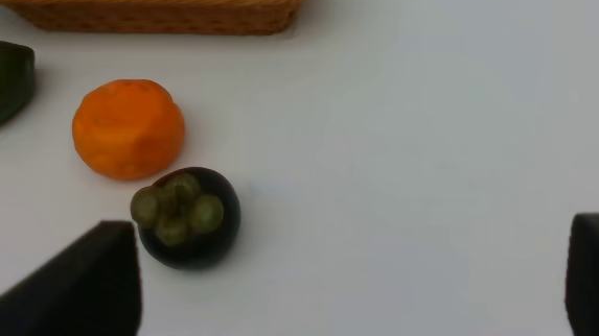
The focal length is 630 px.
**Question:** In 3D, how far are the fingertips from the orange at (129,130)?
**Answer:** 33.4 centimetres

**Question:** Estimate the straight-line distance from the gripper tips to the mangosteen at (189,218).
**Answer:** 27.4 centimetres

